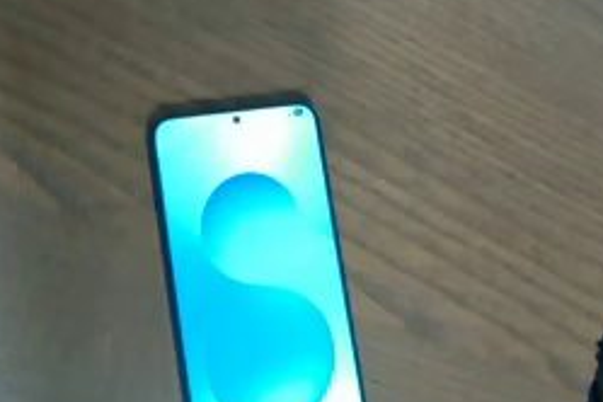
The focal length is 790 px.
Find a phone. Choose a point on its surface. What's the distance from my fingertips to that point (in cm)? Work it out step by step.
Where the fingertips would meet: at (247, 369), depth: about 9.5 cm
Phone: at (236, 148), depth: about 32.8 cm
Forward = object depth - fingertip depth = 32.8 - 9.5 = 23.3 cm
Right of the fingertips: about -0.7 cm
Down from the fingertips: about -0.9 cm
Total distance = sqrt(forward^2 + right^2 + down^2) = sqrt(23.3^2 + (-0.7)^2 + (-0.9)^2) = 23.3 cm
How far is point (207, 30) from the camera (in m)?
0.344
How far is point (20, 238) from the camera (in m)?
0.299
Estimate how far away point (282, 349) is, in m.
0.317
